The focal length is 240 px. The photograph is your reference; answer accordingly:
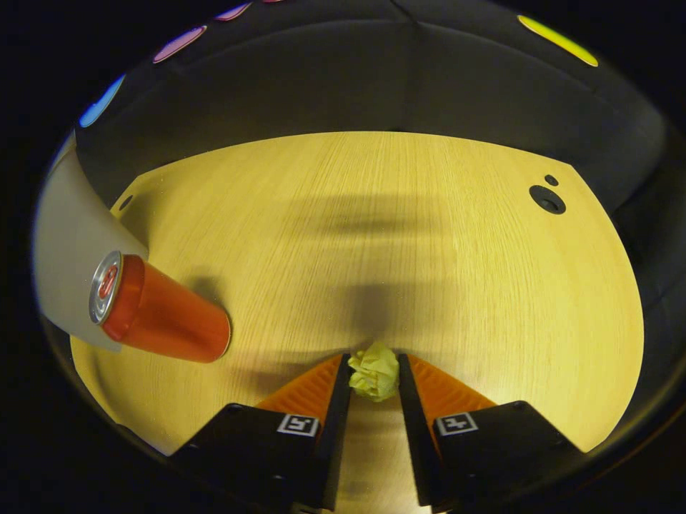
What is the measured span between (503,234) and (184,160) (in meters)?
0.663

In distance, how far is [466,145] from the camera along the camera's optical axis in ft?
0.961

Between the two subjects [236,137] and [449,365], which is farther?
[236,137]

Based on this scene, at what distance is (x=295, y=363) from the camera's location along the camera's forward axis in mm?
150

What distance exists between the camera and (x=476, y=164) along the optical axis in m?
0.261

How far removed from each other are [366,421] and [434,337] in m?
0.086

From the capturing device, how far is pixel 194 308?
5.20 inches

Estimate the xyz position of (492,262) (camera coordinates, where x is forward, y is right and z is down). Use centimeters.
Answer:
(17.6, 13.6, 0.5)

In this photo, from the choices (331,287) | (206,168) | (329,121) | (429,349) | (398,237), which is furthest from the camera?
(206,168)

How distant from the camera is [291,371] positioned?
14.6cm

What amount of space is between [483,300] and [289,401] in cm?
16.3

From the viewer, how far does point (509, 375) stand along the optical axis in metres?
0.115

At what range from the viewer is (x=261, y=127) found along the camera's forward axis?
1.117 feet

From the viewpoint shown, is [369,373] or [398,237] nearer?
[369,373]

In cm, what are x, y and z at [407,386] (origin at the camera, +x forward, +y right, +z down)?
(9.9, 3.3, 7.8)

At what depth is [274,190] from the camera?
271 mm

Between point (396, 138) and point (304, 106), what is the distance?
0.164m

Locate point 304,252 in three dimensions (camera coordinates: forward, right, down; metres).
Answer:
(0.210, -0.036, -0.005)

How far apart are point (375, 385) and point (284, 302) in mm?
105

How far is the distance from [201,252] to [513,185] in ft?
1.327

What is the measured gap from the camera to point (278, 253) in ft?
0.699

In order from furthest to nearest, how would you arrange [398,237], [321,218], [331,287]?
[321,218], [398,237], [331,287]
